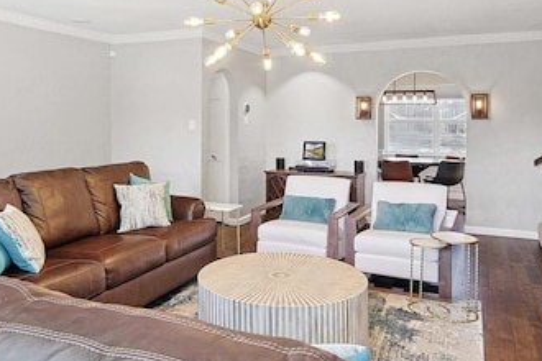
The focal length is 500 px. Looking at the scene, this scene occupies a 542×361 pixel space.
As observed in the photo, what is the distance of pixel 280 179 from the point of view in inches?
273

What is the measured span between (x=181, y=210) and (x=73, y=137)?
195 centimetres

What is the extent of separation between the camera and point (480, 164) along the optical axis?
6.64 metres

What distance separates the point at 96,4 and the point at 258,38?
9.26 feet

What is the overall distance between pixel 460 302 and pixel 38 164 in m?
4.11

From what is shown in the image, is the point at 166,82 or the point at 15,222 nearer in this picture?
the point at 15,222

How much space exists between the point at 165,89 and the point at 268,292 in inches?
149

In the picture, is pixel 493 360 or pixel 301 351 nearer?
pixel 301 351

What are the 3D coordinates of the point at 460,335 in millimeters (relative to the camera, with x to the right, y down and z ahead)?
(1200, 975, 3553)

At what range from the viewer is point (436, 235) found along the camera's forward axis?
3980 millimetres

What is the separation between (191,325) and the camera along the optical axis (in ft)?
3.40

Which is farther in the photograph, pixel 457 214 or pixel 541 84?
pixel 541 84

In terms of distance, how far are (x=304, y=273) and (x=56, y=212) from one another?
6.05 feet

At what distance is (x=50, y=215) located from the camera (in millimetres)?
3528

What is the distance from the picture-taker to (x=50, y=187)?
362cm

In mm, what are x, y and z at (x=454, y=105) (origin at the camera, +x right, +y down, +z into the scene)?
(3423, -1464, 9864)

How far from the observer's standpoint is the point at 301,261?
3.34 meters

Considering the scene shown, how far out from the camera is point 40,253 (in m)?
3.01

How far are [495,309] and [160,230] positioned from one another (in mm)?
2592

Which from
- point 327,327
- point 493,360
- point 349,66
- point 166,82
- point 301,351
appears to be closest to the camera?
point 301,351

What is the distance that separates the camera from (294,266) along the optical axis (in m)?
3.23

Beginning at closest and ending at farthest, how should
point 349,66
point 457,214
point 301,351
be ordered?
point 301,351 < point 457,214 < point 349,66

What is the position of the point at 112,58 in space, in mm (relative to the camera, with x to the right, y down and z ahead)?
(-2032, -1565, 6120)
